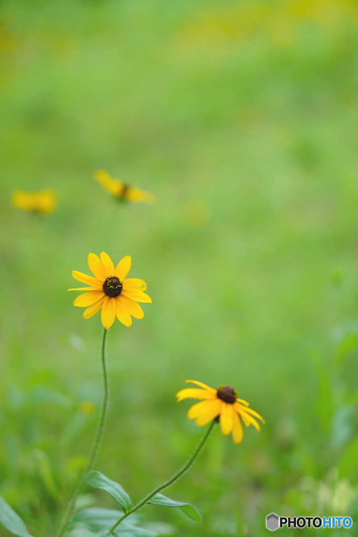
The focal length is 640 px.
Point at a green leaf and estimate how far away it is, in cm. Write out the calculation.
Location: (98, 518)
Opposite edges: (70, 521), (136, 516)
Apparent size = sqrt((136 - 70)^2 + (521 - 516)^2) = 66 px
True size: about 5.9 cm
Distance from the camera = focal length * true size / apparent size = 640 * 5.9 / 66 = 57.2 cm
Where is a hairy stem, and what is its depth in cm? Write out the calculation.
Location: (168, 481)
Opposite edges: (109, 533), (214, 423)
Apparent size = sqrt((214 - 109)^2 + (533 - 423)^2) = 152 px
True size: about 11.7 cm
Distance from the camera = focal length * true size / apparent size = 640 * 11.7 / 152 = 49.3 cm
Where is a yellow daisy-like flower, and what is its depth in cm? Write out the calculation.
Location: (220, 409)
Opposite edges: (181, 389), (259, 427)
Apparent size = sqrt((259 - 181)^2 + (427 - 389)^2) = 87 px
True size: about 6.6 cm
Distance from the camera = focal length * true size / apparent size = 640 * 6.6 / 87 = 48.6 cm
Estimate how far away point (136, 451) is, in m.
0.831
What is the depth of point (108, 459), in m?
0.810
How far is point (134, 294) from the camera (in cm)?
52.2
